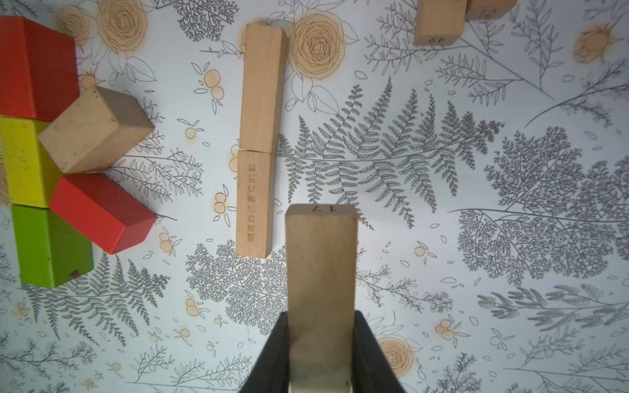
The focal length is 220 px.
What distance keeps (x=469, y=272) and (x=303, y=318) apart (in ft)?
0.499

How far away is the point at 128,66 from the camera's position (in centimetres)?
17.3

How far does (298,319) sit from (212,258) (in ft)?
0.451

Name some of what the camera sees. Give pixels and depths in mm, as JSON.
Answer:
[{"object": "tabletop", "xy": [476, 271], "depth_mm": 171}, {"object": "plain bar", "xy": [319, 258], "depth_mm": 81}]

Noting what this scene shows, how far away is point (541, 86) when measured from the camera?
0.147m

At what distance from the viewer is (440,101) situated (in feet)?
0.507

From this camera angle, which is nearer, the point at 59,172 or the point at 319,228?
the point at 319,228

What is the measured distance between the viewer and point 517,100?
150 millimetres

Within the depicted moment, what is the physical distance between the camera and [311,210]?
82 mm

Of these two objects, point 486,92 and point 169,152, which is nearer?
point 486,92

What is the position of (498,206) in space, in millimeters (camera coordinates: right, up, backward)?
(133, -6, -162)

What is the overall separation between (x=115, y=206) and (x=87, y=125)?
0.057 metres

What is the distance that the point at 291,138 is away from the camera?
0.553ft

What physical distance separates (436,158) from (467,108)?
0.119 ft

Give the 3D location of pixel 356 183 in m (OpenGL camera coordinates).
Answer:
(0.030, 0.010, -0.169)

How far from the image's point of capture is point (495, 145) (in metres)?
0.155

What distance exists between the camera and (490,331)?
17.7cm
